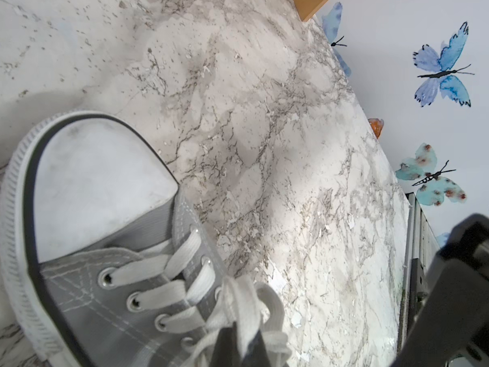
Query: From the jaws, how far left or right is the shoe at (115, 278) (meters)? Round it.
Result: 0.05 m left
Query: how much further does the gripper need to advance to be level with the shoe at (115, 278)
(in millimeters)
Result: 24 mm
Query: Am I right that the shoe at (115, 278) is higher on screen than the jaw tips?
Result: yes
